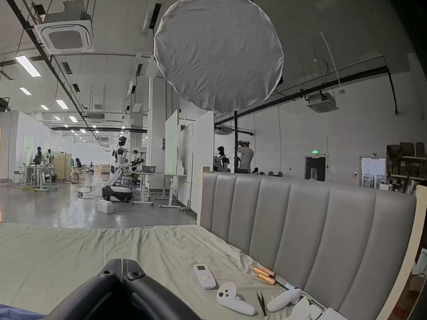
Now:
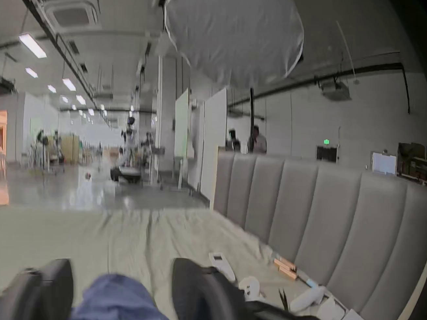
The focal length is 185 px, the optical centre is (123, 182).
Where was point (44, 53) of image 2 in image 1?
[38, 73]
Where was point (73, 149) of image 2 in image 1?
[65, 167]
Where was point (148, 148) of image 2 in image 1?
[139, 167]
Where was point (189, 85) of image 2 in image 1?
[179, 105]
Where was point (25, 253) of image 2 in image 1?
[29, 267]
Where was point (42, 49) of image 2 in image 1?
[36, 68]
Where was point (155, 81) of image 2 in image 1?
[145, 101]
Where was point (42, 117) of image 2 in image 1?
[35, 135]
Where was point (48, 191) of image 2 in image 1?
[40, 208]
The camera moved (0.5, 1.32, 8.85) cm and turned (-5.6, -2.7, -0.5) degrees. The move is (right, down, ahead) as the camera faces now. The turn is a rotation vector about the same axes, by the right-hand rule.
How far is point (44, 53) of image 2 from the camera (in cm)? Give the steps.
Same point in image 1: (38, 73)
Lens distortion: too large to triangulate
Estimated depth ≈ 391.3 cm
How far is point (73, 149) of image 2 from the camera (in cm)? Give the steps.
Same point in image 1: (65, 167)
Lens distortion: small
Corrected for the turn = (65, 167) rotated by (5.6, 2.7, 0.5) degrees = (74, 148)
Disparity in x = 74 - 73 = 1 px, too small to triangulate
Estimated depth ≈ 655.0 cm
